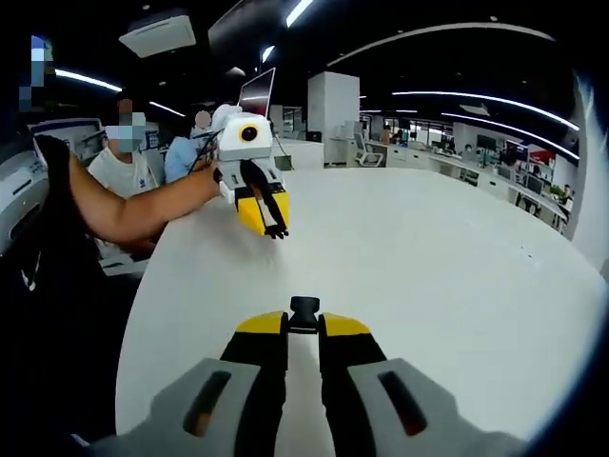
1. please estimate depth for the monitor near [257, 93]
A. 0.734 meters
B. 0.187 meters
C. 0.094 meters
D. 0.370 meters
A. 0.734 meters
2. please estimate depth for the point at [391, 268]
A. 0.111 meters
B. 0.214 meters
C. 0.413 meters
B. 0.214 meters
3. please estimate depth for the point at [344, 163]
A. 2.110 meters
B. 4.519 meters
B. 4.519 meters
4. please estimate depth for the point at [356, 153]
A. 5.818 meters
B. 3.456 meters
B. 3.456 meters
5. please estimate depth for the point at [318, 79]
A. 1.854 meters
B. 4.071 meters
B. 4.071 meters
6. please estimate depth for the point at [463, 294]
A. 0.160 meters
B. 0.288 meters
A. 0.160 meters
